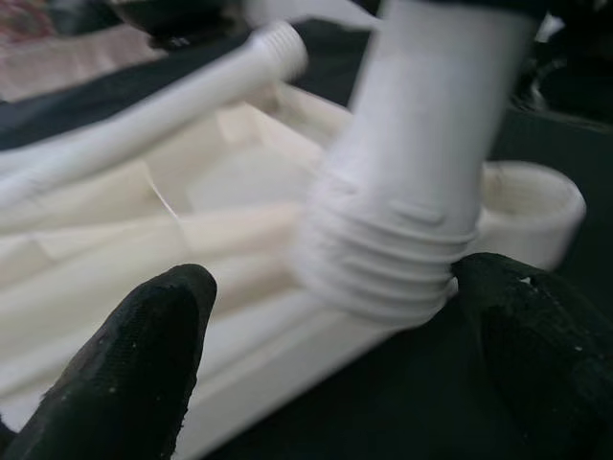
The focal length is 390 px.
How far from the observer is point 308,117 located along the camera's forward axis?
37.0 cm

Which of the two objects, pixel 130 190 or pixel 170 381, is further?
pixel 130 190

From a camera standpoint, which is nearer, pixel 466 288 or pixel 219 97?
pixel 466 288

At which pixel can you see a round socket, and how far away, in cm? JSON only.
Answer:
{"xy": [535, 201], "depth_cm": 21.0}

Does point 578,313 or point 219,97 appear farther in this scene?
point 219,97

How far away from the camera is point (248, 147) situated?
0.355 metres

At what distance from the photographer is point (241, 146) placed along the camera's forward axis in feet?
1.178

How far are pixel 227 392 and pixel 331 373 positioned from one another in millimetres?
49

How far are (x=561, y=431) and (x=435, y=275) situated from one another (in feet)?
0.163

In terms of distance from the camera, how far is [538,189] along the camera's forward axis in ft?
0.680

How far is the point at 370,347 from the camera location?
0.173 metres

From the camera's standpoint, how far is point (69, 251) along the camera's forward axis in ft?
0.780

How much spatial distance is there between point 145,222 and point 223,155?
0.415 feet

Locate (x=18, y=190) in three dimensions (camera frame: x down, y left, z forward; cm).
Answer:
(-3.0, 21.8, 29.0)

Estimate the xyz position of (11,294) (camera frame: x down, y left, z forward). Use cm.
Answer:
(3.5, 16.4, 21.3)

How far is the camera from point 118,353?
0.062 meters

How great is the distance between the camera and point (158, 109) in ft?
1.109

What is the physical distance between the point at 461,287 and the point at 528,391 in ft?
0.104
